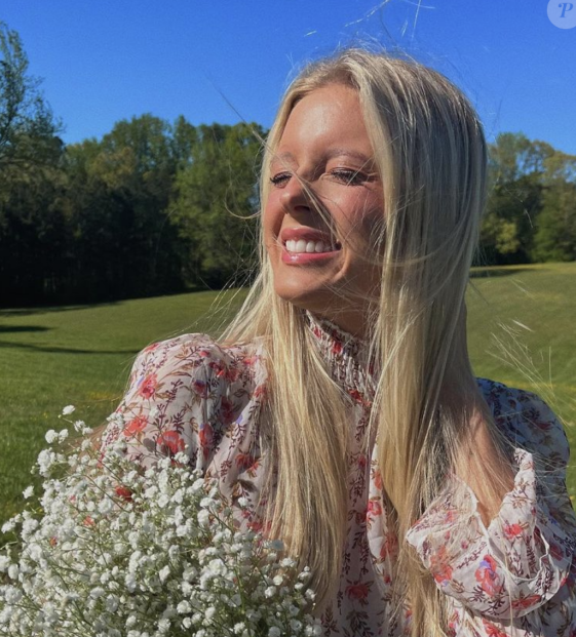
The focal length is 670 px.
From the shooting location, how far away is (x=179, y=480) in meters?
1.32

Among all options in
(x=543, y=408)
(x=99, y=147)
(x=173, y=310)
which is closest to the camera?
(x=543, y=408)

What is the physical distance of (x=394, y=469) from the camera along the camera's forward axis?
1.56 m

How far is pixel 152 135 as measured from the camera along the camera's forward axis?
52409 mm

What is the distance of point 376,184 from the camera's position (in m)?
1.57

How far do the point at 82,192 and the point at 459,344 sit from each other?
136 feet

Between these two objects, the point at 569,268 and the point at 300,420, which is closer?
the point at 300,420

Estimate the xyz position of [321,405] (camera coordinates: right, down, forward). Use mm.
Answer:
(82, 211, 1615)

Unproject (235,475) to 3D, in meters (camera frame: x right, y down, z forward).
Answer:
(-0.12, 0.35, 1.49)

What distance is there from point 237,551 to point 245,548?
0.07 ft

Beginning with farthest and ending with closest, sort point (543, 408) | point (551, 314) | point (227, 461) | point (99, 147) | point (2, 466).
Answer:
1. point (99, 147)
2. point (551, 314)
3. point (2, 466)
4. point (543, 408)
5. point (227, 461)

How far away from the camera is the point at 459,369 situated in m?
1.70

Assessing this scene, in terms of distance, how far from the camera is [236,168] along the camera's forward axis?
117 inches

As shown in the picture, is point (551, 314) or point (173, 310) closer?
point (551, 314)

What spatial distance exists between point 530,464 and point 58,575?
1.01 metres

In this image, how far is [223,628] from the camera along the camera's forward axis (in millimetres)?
1198

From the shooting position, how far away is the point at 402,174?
1.55 m

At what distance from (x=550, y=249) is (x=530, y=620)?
29.0m

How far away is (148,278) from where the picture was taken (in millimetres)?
40850

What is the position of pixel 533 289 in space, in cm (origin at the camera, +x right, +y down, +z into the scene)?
(1026, -120, 2786)

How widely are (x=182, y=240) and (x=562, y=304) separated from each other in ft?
57.4

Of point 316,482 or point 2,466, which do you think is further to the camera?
point 2,466

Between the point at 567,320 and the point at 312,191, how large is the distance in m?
23.6
